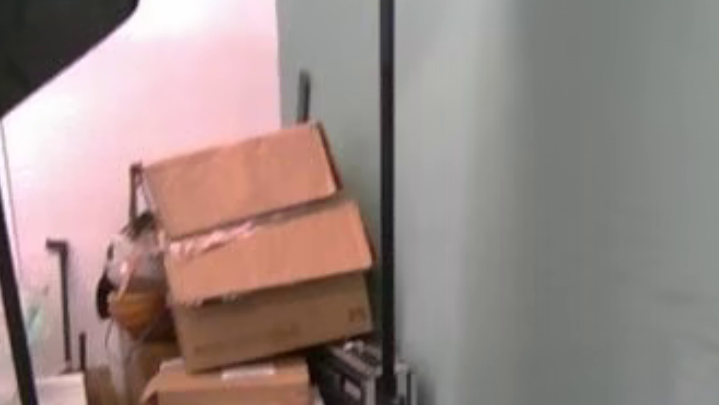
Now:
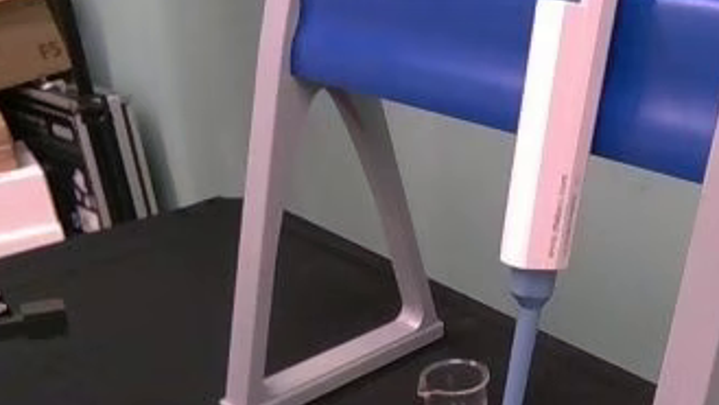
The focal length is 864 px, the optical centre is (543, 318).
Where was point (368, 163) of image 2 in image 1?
out of view
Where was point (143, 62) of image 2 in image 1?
[434, 338]
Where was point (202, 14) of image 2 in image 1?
[496, 312]
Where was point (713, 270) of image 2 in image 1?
out of view
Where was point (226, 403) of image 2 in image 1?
out of view
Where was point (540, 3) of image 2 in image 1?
out of view
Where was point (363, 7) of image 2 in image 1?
out of view
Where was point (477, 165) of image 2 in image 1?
out of view
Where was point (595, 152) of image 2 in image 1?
out of view
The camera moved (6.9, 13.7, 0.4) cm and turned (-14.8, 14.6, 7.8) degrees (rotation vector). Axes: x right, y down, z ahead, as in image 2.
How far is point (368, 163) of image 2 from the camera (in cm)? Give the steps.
In image 1: out of view, so can't triangulate
Depth ~ 53.5 cm
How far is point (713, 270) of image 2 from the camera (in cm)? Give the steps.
In image 1: out of view, so can't triangulate
Depth ~ 31.2 cm
